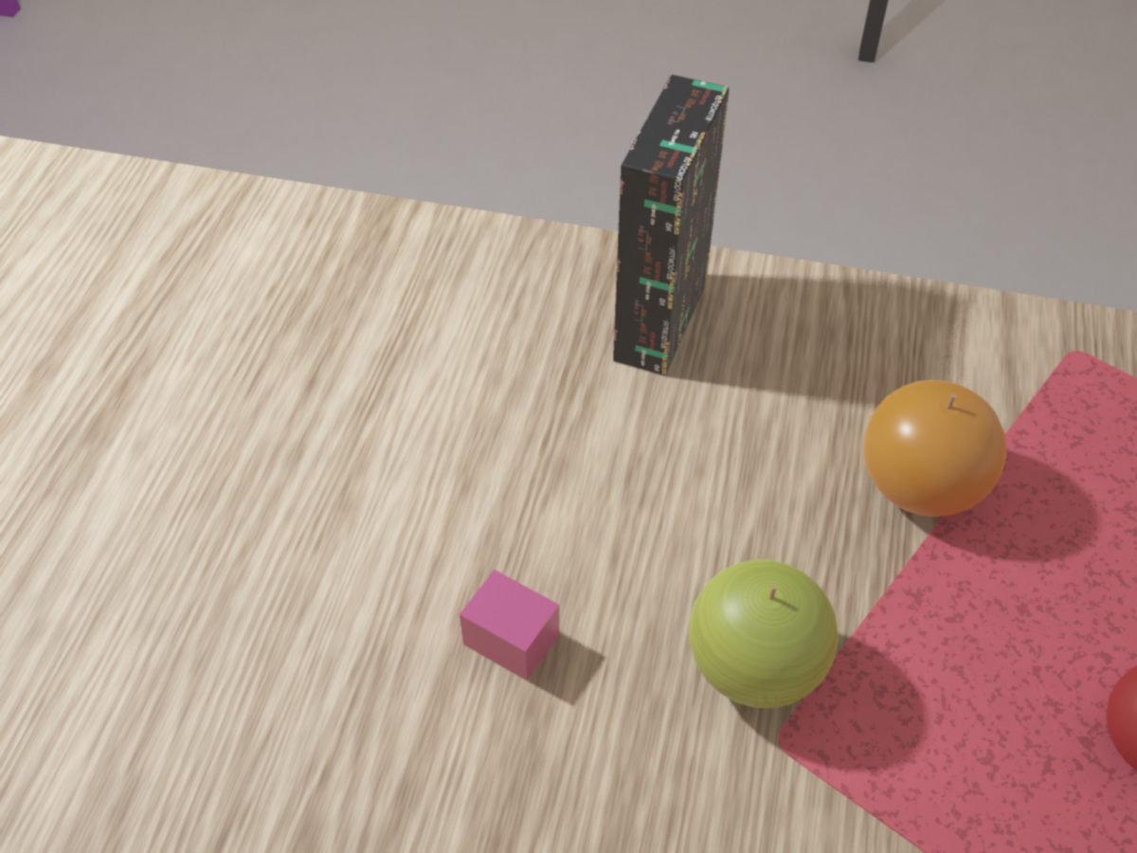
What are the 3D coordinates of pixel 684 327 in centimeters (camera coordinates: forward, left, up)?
(81.7, -7.8, 6.6)

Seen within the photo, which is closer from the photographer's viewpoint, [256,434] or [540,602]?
[540,602]

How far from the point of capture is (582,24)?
2.63 meters

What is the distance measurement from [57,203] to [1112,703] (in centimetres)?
78.0

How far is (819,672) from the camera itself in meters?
0.61

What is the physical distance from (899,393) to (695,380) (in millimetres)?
143

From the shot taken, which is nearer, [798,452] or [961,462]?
[961,462]

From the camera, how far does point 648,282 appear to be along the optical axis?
0.74m

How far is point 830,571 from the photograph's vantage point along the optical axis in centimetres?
70.6

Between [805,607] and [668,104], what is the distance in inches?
11.92

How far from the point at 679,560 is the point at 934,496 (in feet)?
0.49

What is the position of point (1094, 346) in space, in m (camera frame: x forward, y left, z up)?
(0.817, -0.352, 0.054)

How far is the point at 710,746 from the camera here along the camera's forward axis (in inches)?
25.15

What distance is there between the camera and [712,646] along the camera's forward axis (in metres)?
0.61

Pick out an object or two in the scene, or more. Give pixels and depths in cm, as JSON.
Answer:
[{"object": "box", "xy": [667, 221], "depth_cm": 69.9}]

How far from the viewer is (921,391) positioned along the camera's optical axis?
697 mm

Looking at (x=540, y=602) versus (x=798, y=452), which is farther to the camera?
(x=798, y=452)

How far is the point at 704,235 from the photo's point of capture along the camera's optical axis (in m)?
0.79
